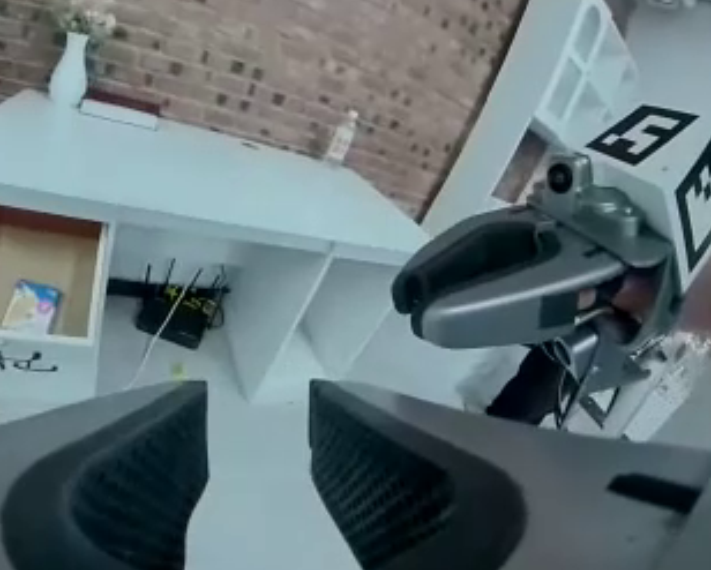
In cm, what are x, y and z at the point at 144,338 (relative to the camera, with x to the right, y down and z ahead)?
(-80.4, 23.7, 120.5)

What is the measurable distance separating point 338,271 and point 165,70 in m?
0.988

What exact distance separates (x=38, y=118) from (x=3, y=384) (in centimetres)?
77.1

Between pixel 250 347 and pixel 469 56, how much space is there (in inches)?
66.00

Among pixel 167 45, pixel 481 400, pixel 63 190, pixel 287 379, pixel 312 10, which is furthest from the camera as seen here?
pixel 481 400

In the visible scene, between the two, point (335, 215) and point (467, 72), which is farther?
point (467, 72)

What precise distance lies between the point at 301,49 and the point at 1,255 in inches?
45.51

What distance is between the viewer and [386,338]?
84.85 inches

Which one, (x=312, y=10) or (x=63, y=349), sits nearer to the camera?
(x=63, y=349)

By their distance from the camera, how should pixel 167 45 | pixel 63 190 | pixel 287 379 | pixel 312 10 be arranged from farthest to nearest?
pixel 287 379 > pixel 312 10 > pixel 167 45 > pixel 63 190

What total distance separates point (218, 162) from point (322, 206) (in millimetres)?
324

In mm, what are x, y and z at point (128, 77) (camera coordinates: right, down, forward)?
(-701, -652, 814)

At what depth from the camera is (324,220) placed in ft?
2.976

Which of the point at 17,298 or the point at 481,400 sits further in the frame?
the point at 481,400

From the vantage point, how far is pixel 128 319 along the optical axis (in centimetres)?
121.7

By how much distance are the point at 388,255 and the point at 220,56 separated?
0.857 m

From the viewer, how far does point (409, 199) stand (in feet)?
6.248

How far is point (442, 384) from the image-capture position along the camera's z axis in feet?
6.457

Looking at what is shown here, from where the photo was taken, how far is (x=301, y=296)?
1.014m

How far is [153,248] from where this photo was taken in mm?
1186

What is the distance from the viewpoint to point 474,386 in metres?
2.111

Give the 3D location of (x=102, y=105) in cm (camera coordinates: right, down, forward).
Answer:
(-68.9, -49.1, 71.1)

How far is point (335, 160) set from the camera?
4.331ft
